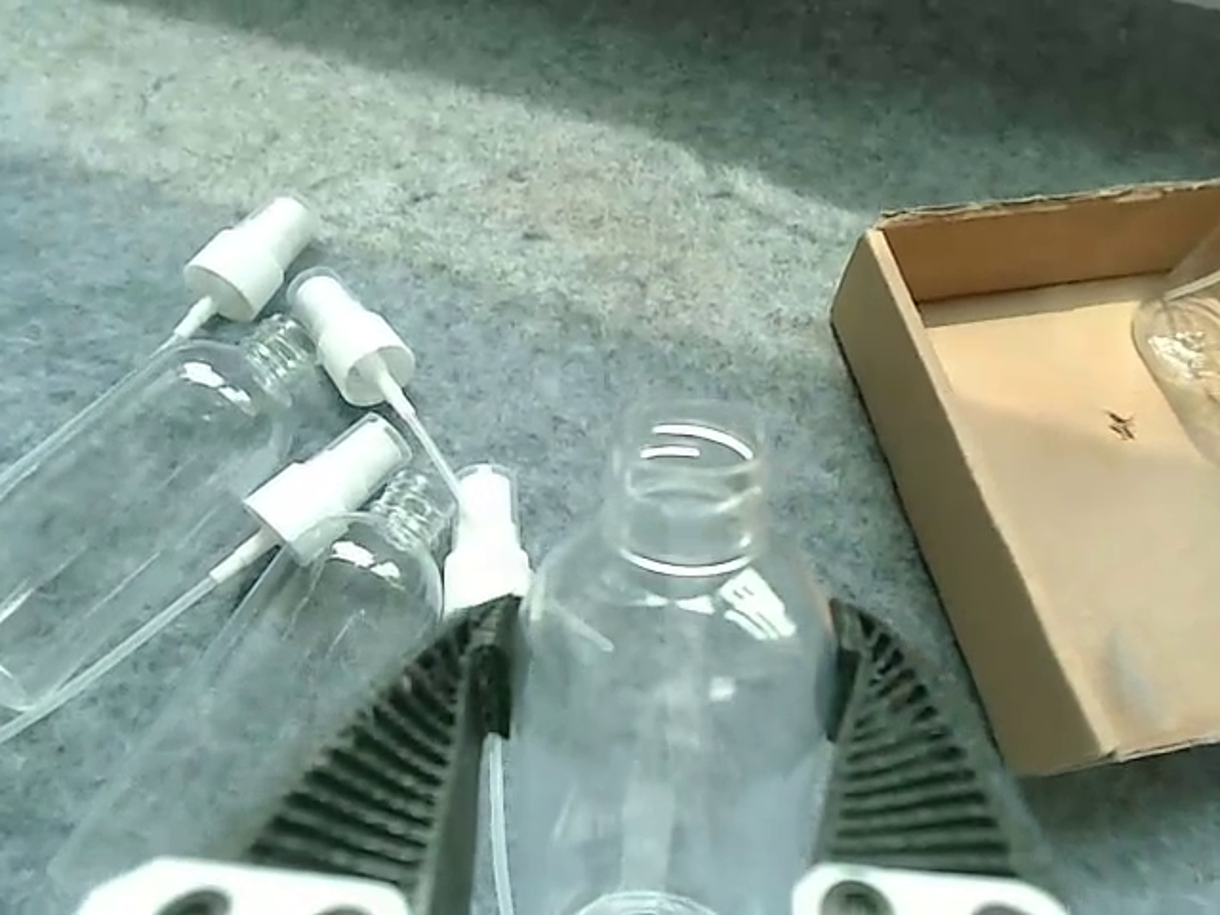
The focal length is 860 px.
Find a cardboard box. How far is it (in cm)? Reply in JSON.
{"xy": [994, 515], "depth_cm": 21.4}
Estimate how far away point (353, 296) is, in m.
0.258
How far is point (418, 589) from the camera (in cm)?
22.6
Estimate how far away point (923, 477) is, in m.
0.243
